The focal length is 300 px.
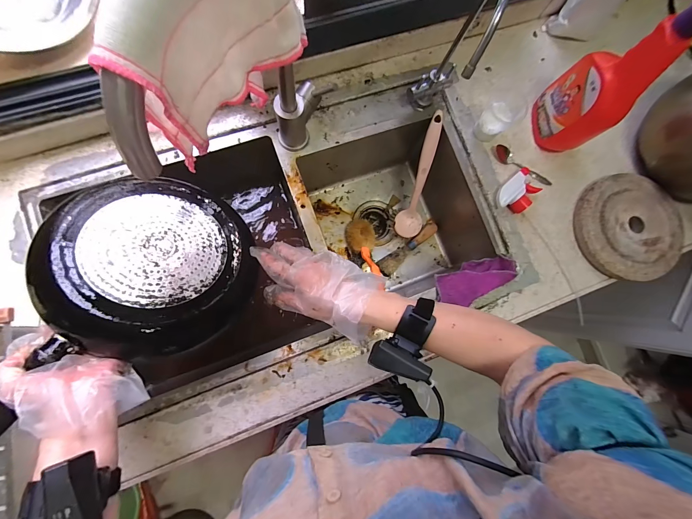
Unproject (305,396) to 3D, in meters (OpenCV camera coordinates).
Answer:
(-0.066, 0.225, 0.491)

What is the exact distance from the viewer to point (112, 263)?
0.35 m

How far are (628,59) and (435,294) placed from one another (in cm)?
44.7

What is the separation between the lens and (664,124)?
1.914 ft

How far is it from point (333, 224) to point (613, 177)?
1.919 feet

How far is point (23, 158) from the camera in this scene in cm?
48.9

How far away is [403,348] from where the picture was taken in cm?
35.4

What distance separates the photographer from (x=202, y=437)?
1.536 ft

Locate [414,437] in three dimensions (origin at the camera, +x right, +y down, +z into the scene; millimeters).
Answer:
(80, 208, 351)

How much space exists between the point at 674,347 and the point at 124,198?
48.97 inches

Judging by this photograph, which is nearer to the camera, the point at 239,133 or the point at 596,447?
the point at 596,447

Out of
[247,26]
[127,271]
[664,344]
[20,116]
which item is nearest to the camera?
[247,26]

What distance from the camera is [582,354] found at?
158.9 centimetres

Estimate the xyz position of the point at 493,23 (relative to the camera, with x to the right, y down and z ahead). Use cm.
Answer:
(15.6, -24.9, 31.7)

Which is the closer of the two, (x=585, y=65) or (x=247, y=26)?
(x=247, y=26)

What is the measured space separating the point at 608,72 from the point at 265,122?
1.831 ft

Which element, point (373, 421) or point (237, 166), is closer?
point (373, 421)

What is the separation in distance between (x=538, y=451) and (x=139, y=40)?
15.28 inches

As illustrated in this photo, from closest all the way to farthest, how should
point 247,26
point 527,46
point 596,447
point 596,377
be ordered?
point 596,447, point 247,26, point 596,377, point 527,46

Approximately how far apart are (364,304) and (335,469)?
0.542 ft

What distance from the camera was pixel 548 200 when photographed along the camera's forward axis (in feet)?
1.92

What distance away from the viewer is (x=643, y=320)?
3.131ft

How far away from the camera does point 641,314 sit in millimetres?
978
